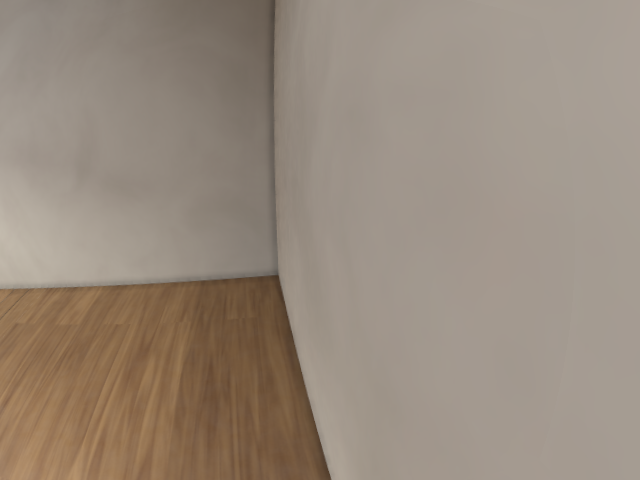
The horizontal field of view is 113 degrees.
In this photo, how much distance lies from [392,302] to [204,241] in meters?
1.296

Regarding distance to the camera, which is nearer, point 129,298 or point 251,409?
point 251,409

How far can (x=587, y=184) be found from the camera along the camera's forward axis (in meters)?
0.084

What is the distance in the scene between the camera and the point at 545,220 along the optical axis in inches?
4.15

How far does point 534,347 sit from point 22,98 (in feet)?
6.059

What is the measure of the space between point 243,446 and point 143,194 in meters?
1.103

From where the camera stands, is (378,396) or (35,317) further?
(35,317)

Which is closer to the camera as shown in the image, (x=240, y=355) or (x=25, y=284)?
(x=240, y=355)

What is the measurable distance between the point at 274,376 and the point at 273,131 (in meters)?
0.960

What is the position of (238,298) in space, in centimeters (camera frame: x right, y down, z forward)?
(-34.7, 24.9, 134.0)

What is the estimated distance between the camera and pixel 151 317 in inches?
45.90

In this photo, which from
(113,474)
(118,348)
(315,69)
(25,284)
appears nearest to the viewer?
(315,69)

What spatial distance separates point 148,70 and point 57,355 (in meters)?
1.182

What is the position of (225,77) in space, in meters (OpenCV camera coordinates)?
(-0.390, -0.671, 1.189)

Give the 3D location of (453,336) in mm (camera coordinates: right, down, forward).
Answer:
(78, 56, 174)

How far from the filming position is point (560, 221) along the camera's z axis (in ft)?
0.321

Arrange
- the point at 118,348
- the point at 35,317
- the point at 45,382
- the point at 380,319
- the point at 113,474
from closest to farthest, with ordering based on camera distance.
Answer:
the point at 380,319 → the point at 113,474 → the point at 45,382 → the point at 118,348 → the point at 35,317

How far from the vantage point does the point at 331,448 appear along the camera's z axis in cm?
56.3

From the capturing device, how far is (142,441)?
0.634m

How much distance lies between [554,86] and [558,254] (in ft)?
0.209

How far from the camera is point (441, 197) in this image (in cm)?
18.0

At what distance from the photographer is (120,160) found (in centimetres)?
120.1

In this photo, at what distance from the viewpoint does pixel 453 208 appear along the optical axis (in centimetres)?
16.9
